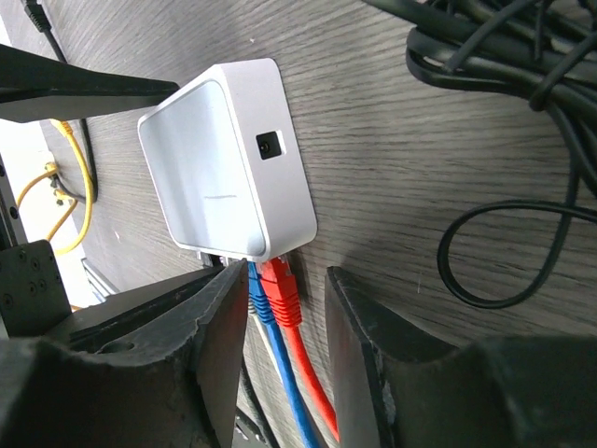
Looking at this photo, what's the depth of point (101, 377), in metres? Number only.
0.043
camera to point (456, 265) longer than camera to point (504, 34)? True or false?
True.
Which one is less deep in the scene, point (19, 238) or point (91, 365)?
point (91, 365)
